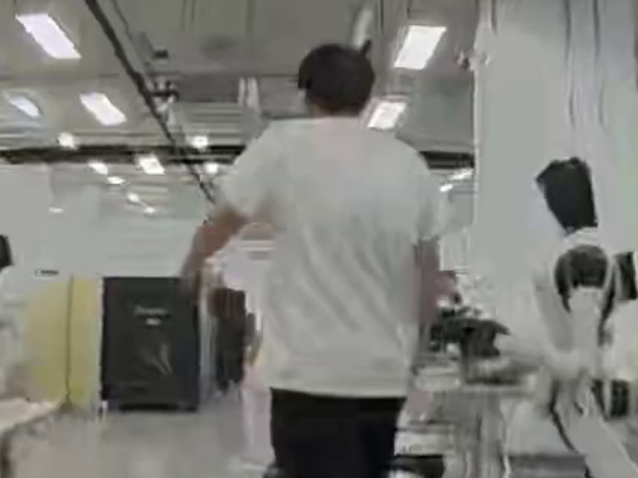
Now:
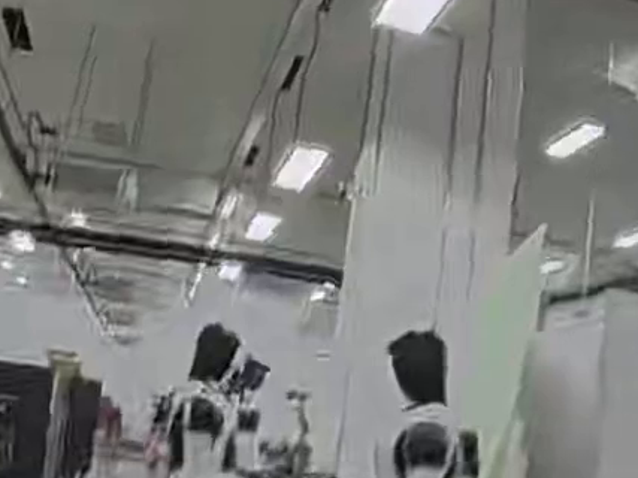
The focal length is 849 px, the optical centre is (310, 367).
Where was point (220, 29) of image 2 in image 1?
out of view
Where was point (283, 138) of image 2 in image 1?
[395, 23]
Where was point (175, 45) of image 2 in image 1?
out of view
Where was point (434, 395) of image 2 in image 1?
[586, 220]
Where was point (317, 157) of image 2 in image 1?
[433, 34]
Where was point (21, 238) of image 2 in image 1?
[149, 162]
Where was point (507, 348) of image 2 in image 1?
out of view
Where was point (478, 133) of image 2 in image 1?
out of view
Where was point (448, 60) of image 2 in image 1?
out of view
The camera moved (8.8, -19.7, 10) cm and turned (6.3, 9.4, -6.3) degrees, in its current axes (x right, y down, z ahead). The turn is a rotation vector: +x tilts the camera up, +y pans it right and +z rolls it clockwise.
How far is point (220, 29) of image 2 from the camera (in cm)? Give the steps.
Same point in image 1: out of view, so can't triangulate
Depth ~ 723.3 cm
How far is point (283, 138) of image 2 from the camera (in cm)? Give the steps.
Same point in image 1: (395, 23)
Lens distortion: too large to triangulate
Depth ~ 727.3 cm
